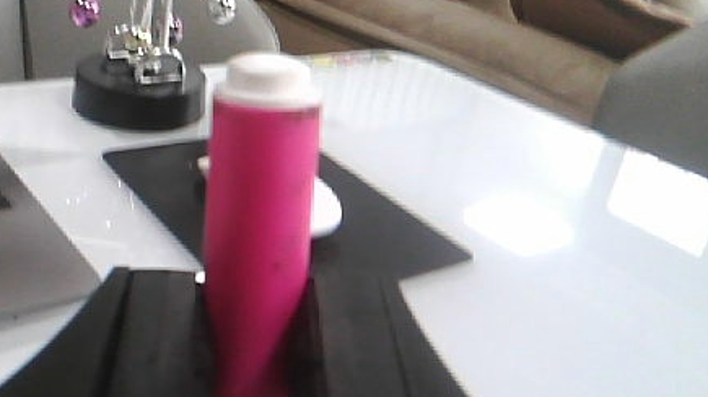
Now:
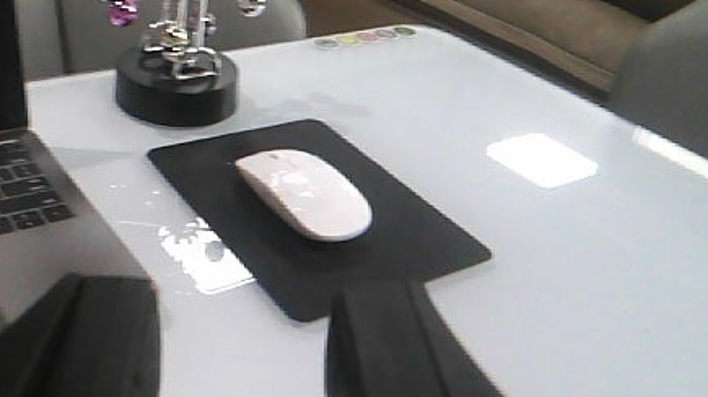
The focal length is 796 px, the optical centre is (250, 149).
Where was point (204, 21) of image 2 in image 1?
[170, 27]
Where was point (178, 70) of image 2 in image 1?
[140, 74]
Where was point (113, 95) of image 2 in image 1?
[70, 100]
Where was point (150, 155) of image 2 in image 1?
[105, 156]
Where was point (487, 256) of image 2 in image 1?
[465, 257]
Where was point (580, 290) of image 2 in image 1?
[570, 295]
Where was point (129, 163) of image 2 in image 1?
[81, 163]
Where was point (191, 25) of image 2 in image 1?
[156, 28]
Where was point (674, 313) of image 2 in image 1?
[674, 319]
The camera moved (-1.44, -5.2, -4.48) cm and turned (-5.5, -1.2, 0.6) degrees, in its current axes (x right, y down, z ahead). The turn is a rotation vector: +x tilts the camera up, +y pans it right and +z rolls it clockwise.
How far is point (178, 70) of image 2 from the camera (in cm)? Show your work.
Same point in image 1: (140, 74)
Lens distortion: small
Corrected for the turn = (140, 74) rotated by (5.5, 1.2, -0.6) degrees = (154, -3)
Shift in y = -3 − 70 = -73 px
Pixels from centre = -3 − 149 = -152 px
Depth = (focal length × move down − pixels from centre × move ahead) / shift = (796 × (-5.2) − (-152) × (-4.48)) / (-73) = (-4139.2 − 680.96) / (-73) = -4820.16 / (-73) = 66.0 cm
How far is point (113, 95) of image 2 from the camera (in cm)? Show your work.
Same point in image 1: (70, 100)
Lens distortion: small
Corrected for the turn = (70, 100) rotated by (5.5, 1.2, -0.6) degrees = (85, 25)
Shift in y = 25 − 95 = -70 px
Pixels from centre = 25 − 149 = -124 px
Depth = (focal length × move down − pixels from centre × move ahead) / shift = (796 × (-5.2) − (-124) × (-4.48)) / (-70) = (-4139.2 − 555.52) / (-70) = -4694.72 / (-70) = 67.1 cm
